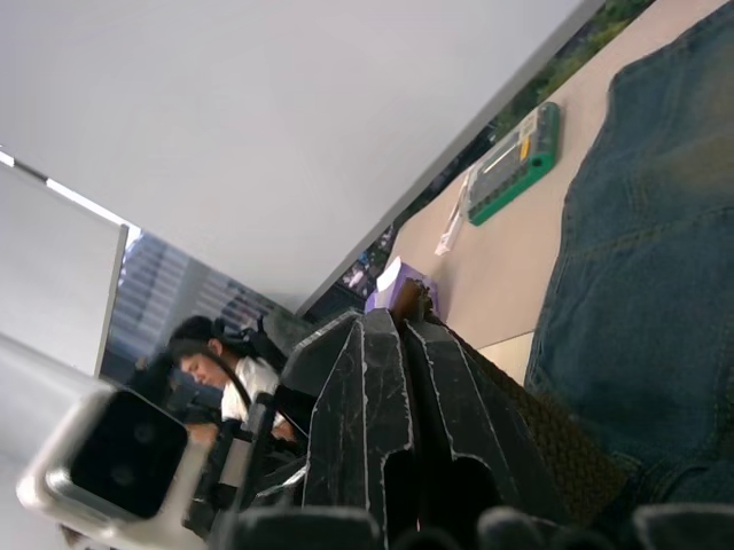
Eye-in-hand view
Question: How far does pixel 274,163 lie from the point of view of this shot?
A) 517 mm B) 1043 mm C) 2103 mm
Answer: B

Question: Give an estimate of the distance between pixel 462,103 and pixel 365,351.
A) 1501 mm B) 781 mm
Answer: B

Question: Estimate the real-world distance between pixel 489,156 and pixel 274,163.
A) 570 mm B) 924 mm
Answer: A

Question: How do pixel 365,351 and pixel 462,103 compare, which is closer to the camera?
A) pixel 365,351 B) pixel 462,103
Answer: A

Question: Taking pixel 693,266 as the reference, how far behind it is pixel 326,33 in depth?
A) 512 mm B) 358 mm
Answer: A

